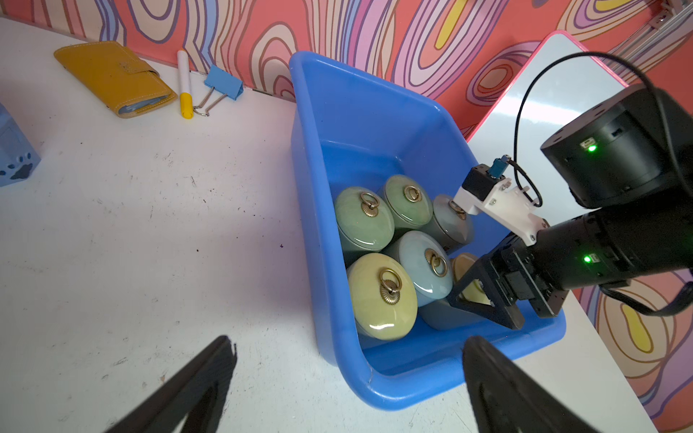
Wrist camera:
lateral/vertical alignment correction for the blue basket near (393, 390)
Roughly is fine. I'd say 3 centimetres right and 8 centimetres down.
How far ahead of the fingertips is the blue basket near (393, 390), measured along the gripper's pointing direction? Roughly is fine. 3 centimetres more.
